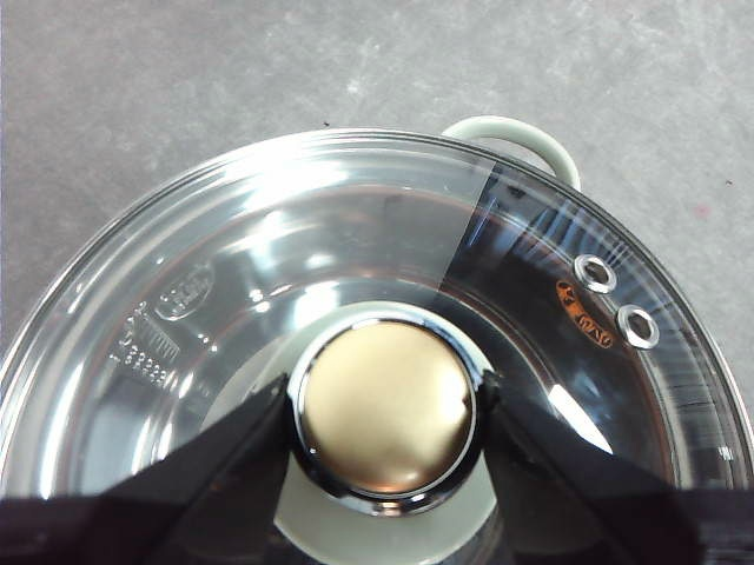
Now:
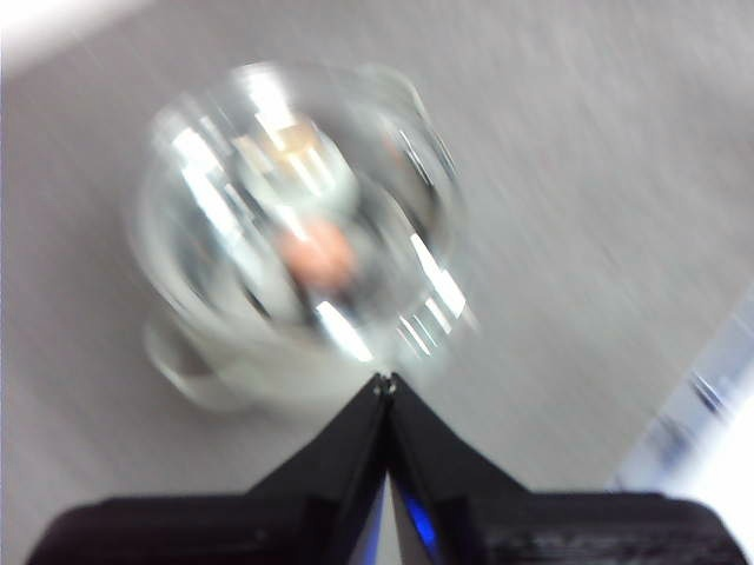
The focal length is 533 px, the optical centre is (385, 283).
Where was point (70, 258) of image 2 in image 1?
out of view
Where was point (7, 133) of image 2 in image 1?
out of view
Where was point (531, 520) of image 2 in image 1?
on the gripper
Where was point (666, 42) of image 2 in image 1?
out of view
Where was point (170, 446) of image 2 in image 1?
out of view
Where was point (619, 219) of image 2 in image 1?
out of view
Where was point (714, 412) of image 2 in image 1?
out of view
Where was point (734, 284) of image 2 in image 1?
out of view
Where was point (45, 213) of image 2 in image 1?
out of view
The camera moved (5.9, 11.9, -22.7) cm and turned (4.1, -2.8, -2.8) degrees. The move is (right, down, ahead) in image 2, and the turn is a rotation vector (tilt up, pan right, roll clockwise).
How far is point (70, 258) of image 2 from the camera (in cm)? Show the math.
Same point in image 1: out of view, so can't triangulate
Estimated depth ≈ 52.0 cm
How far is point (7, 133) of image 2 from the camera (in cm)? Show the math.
Same point in image 1: out of view, so can't triangulate
Estimated depth ≈ 58.7 cm
